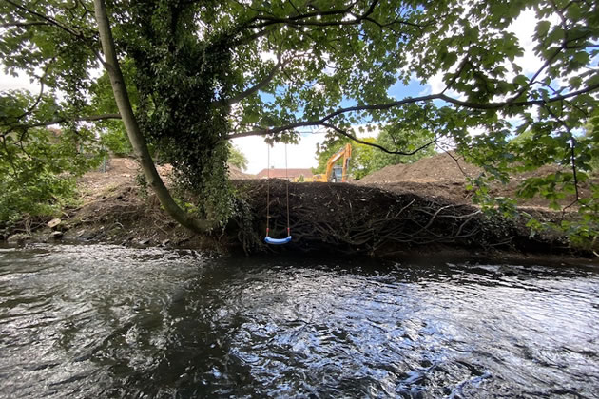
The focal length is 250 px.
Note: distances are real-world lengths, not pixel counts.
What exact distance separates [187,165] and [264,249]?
4163 millimetres

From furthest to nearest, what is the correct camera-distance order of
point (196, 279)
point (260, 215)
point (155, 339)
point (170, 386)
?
point (260, 215), point (196, 279), point (155, 339), point (170, 386)

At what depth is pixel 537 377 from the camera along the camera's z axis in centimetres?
267

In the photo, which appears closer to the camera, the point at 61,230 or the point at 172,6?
the point at 172,6

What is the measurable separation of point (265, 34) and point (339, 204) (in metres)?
5.52

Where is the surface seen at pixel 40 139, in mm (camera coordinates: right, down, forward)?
(-5592, -1303, 5312)

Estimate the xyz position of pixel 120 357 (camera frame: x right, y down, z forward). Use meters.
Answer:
(-2.03, 1.79, 2.79)

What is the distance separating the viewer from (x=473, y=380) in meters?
2.62

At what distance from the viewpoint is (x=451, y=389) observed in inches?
98.1

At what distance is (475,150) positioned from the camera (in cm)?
315

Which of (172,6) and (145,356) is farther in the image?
(172,6)

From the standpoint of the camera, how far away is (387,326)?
371cm

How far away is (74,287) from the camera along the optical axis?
4746 millimetres

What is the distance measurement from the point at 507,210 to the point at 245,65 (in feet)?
19.0

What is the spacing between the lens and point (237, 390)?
7.88ft

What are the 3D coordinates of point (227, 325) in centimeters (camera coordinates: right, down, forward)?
(-107, 187, 365)

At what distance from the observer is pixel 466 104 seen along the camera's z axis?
293cm

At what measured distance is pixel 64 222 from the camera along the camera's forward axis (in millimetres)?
9852

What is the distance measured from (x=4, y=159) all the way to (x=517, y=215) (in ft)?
29.6

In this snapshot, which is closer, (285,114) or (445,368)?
(445,368)

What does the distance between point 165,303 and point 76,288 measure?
6.55 ft

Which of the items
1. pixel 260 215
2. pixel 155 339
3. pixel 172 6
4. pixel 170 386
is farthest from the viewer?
pixel 260 215

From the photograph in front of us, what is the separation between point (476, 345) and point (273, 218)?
21.5 feet
